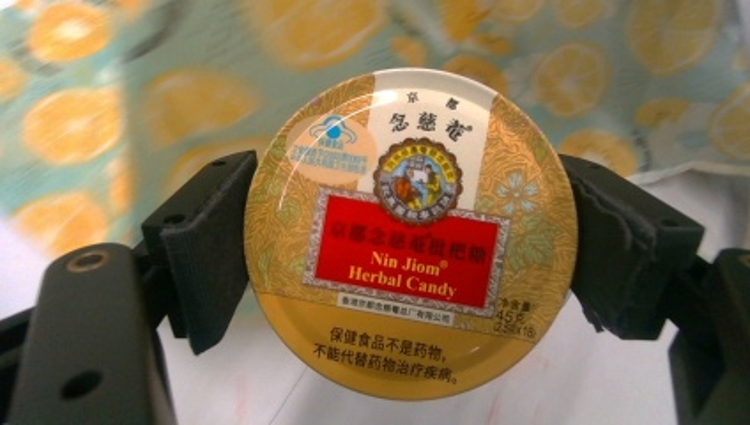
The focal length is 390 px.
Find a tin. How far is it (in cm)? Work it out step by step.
Position in the image: (411, 234)
Edge pixels: (410, 69), (410, 399)
Span in the image = 399 − 69 = 330 px
Real span ≈ 6.3 cm
Distance = focal length × real span / span in the image = 390 × 6.3 / 330 = 7.4 cm
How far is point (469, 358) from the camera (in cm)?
7.3
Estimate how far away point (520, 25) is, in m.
0.276
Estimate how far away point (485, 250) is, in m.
0.072
